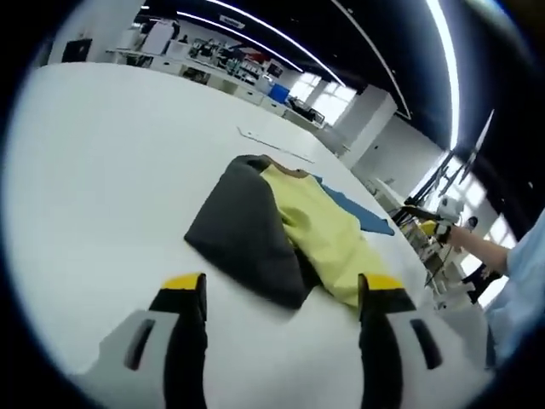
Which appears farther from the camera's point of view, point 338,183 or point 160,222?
point 338,183

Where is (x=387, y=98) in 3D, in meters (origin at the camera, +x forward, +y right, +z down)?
(3.356, 2.679, -2.524)

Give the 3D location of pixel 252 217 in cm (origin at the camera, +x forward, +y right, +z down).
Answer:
(17.9, -2.8, 1.8)

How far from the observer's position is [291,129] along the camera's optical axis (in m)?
0.910

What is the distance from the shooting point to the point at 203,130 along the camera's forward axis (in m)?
0.331

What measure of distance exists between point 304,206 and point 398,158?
5174mm

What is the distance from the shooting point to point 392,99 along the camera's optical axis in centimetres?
341.6

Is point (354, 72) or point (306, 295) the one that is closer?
point (306, 295)

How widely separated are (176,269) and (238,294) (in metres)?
0.057

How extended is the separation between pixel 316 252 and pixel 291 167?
0.284 m

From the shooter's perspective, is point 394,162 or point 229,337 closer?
point 229,337

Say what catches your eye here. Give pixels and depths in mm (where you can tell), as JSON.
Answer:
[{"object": "garment", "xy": [289, 230]}, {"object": "dark grey sleeve", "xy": [247, 227], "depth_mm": 170}]

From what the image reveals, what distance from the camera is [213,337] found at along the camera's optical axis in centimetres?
9.6

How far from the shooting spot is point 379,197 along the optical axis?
2.239m

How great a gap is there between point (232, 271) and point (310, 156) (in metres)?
0.577

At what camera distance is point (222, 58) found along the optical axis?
158.77 inches

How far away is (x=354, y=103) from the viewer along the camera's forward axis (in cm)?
399.7

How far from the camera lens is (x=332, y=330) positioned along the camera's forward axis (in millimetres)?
153
